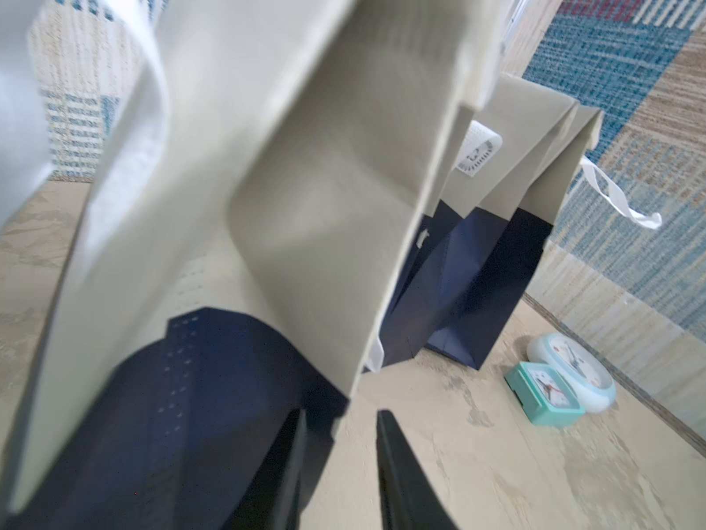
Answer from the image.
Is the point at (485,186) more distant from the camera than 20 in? no
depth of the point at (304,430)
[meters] around 0.088 m
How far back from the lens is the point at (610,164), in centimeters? around 53.4 cm
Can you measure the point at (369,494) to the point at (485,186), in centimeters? around 23.0 cm
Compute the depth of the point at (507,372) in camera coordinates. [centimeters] around 39.2 cm
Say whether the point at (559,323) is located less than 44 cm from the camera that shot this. no
